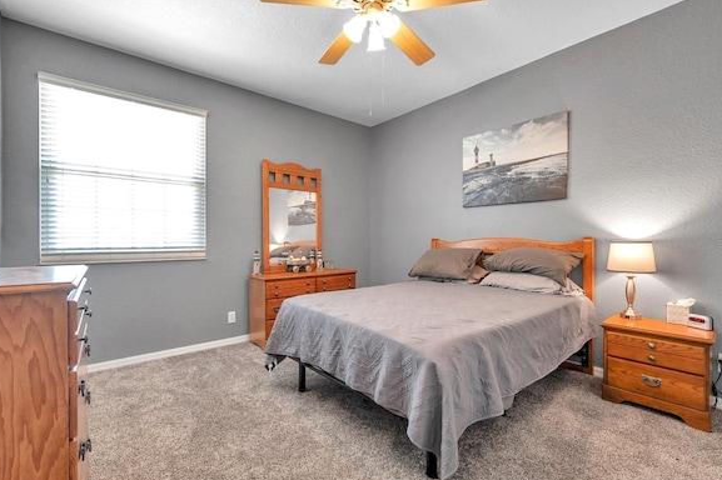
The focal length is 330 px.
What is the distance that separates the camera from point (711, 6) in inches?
88.4

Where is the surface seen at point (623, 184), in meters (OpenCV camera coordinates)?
(2.08, -0.44, 2.64)

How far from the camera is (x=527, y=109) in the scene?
321cm

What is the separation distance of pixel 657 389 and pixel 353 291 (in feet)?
6.92

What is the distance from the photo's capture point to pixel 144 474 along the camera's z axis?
1.58 metres

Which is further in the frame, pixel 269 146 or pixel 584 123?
pixel 269 146

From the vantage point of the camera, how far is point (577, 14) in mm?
2456

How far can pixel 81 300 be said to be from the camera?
1260mm

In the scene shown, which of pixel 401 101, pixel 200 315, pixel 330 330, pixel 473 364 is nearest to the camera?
pixel 473 364

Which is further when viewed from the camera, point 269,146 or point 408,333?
point 269,146

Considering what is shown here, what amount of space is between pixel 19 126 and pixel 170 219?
1202mm

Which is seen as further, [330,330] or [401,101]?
[401,101]

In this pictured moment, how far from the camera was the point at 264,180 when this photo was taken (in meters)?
3.79

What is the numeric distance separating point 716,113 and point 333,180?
357 centimetres

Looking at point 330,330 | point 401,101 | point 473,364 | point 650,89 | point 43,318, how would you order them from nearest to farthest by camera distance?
point 43,318, point 473,364, point 330,330, point 650,89, point 401,101

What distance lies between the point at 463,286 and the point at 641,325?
4.15ft

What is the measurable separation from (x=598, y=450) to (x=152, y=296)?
349 centimetres

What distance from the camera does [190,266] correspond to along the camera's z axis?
3321 millimetres

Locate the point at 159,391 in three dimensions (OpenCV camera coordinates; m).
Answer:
(-1.47, 1.11, 2.42)

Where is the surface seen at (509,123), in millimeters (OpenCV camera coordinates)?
(1487, -1166, 3335)

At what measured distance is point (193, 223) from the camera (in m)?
3.34

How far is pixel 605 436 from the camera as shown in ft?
6.02

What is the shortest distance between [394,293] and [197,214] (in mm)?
2144
